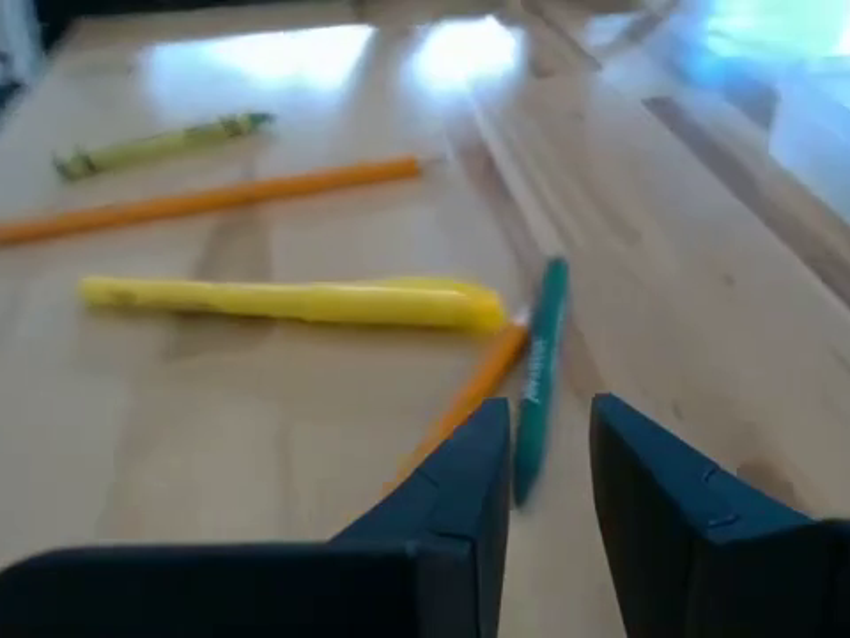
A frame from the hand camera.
Lining the jaws up with the green crayon at 165,146 requires a translation of 16.1 cm to the left and 3.9 cm up.
For the fingers to line up with the yellow highlighter at 296,302, the hand should shift 7.2 cm to the left.
The camera's distance to the green pen at 539,357 comes out to 16.6 cm.
In the gripper's forward direction, the gap from the tips to the green crayon at 165,146 measures 17.5 cm.
With respect to the gripper tips, the lateral displacement of the orange pencil at 473,380 is 1.6 cm to the left.
